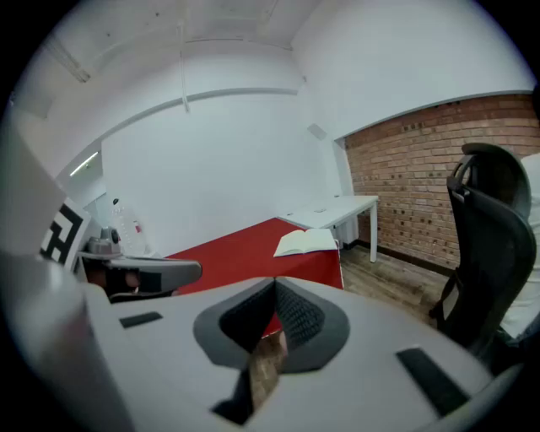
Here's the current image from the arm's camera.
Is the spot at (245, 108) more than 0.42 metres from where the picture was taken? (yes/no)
Yes.
